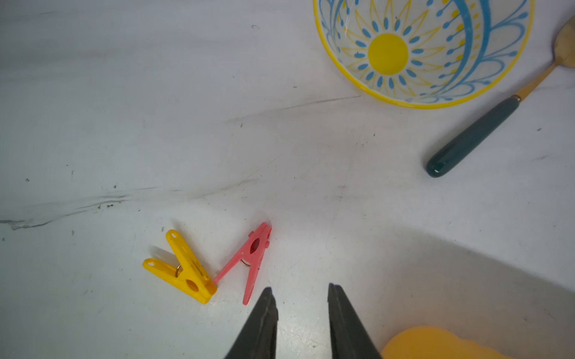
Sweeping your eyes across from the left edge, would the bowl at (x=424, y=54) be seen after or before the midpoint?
after
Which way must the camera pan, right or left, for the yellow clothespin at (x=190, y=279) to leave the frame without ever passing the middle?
right
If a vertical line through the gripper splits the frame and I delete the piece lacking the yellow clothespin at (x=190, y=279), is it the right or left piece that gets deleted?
right
